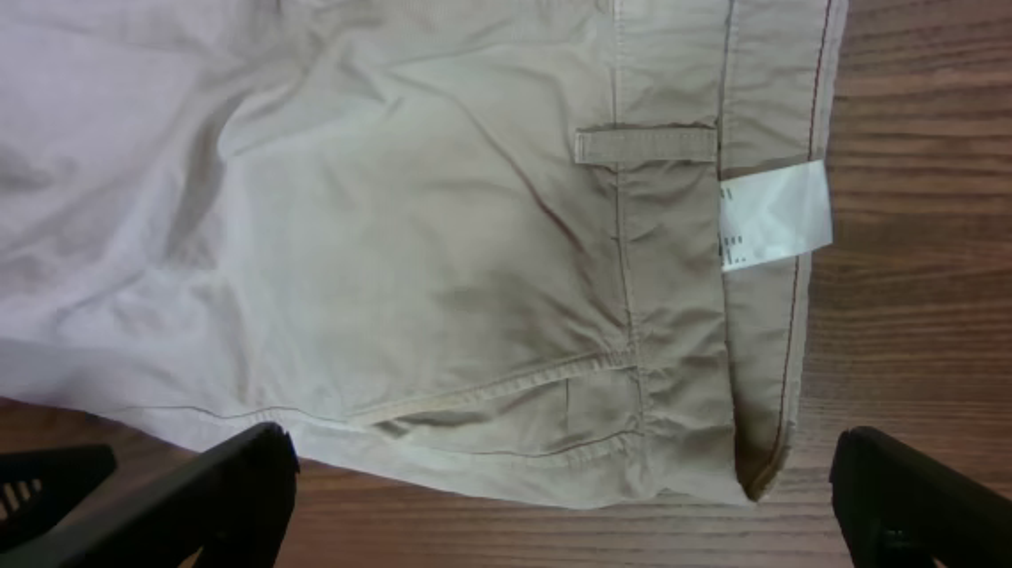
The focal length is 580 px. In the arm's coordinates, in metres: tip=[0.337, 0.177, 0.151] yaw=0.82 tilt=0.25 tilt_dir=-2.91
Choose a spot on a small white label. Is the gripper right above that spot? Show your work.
Small white label: pixel (774, 222)
Spot straight below the gripper: (643, 223)
Error right in the image: about 0.052 m
Error up in the image: about 0.004 m
Image right, in the arm's axes = (cos(yaw), sin(yaw)) = (cos(0.82), sin(0.82)) = (0.682, 0.731)
Image up, in the arm's axes = (-sin(yaw), cos(yaw)) = (-0.731, 0.682)
Move = error right * image right + error up * image up = 0.052 * (0.682, 0.731) + 0.004 * (-0.731, 0.682) = (0.033, 0.041) m
New position = tip + move = (0.337, 0.177) + (0.033, 0.041) = (0.370, 0.218) m
Distance to move = sqrt(0.033^2 + 0.041^2) = 0.053 m
Lined up (within 0.02 m)? 0.053 >= 0.02, so no
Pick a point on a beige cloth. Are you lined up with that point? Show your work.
Beige cloth: pixel (348, 240)
Spot straight below the gripper: (643, 223)
Error right in the image: about -0.143 m
Error up in the image: about -0.017 m
Image right, in the arm's axes = (cos(yaw), sin(yaw)) = (cos(0.82), sin(0.82)) = (0.682, 0.731)
Image up, in the arm's axes = (-sin(yaw), cos(yaw)) = (-0.731, 0.682)
Move = error right * image right + error up * image up = -0.143 * (0.682, 0.731) + (-0.017) * (-0.731, 0.682) = (-0.085, -0.116) m
New position = tip + move = (0.337, 0.177) + (-0.085, -0.116) = (0.252, 0.061) m
Distance to move = sqrt((-0.085)^2 + (-0.116)^2) = 0.144 m
Lined up (within 0.02 m)? 0.144 >= 0.02, so no
